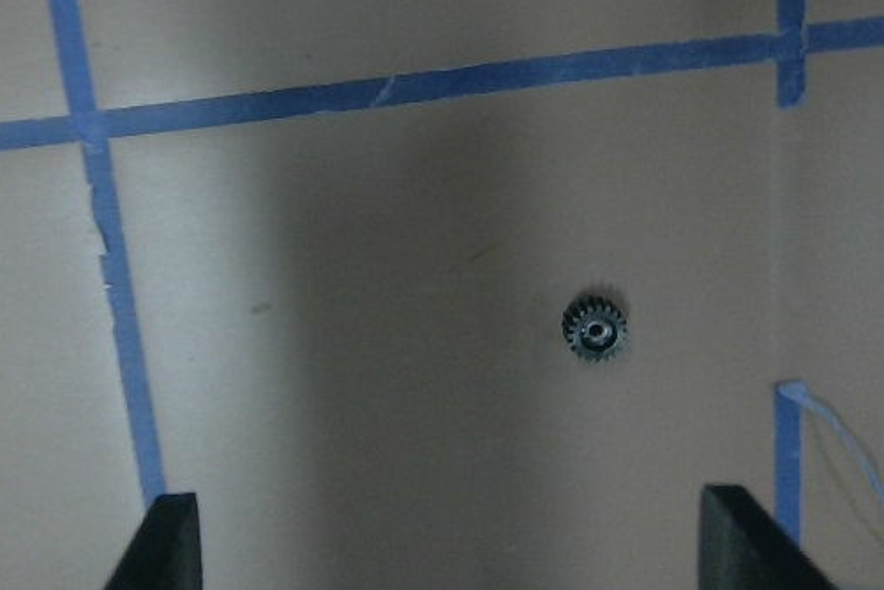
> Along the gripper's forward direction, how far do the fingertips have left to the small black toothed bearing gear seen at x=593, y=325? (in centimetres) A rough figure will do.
Estimated 14cm.
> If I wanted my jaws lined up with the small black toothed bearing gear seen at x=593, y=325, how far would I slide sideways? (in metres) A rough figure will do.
0.06m to the right, approximately.
